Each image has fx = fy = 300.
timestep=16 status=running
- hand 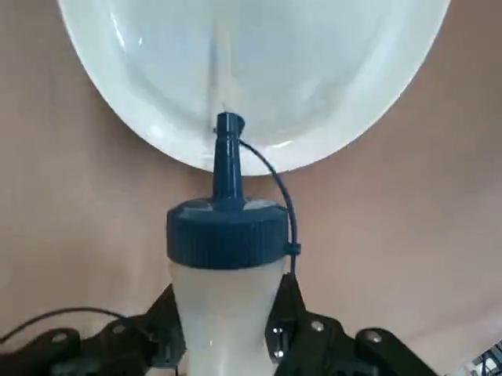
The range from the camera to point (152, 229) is 23.6 cm.
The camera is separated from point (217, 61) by 16.9 cm.
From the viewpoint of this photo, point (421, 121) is 22.9 cm away.
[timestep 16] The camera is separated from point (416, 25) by 16.2 cm.
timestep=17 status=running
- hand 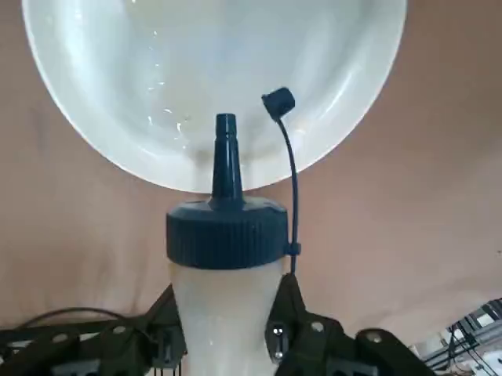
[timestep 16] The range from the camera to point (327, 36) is 17.3 cm.
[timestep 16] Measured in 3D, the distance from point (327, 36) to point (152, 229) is 18.1 cm.
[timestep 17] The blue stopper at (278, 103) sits 18.9 cm from the camera.
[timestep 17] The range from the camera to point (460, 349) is 138.6 cm.
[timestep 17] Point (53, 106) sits 17.2 cm from the camera.
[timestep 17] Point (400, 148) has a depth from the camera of 26.0 cm.
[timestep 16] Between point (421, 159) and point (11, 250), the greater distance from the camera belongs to point (421, 159).
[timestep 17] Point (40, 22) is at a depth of 13.1 cm.
